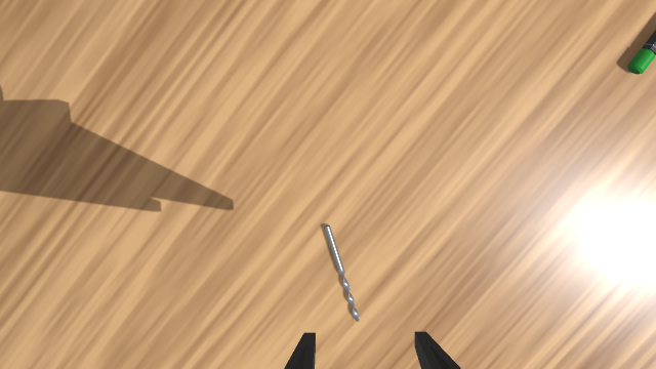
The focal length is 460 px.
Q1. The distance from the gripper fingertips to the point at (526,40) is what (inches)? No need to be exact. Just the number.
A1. 6

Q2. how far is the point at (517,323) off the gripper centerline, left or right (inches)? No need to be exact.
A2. right 3

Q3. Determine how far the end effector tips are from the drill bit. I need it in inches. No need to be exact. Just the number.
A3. 3

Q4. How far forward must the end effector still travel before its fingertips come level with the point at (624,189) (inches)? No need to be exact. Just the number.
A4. 4

